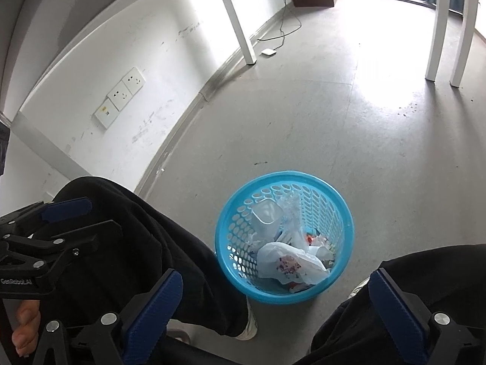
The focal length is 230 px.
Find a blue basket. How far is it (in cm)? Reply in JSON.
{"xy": [326, 212], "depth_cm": 50.0}
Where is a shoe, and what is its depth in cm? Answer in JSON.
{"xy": [248, 334], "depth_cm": 53.0}
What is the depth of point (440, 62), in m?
0.910
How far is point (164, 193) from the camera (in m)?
0.849
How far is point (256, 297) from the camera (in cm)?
37.4
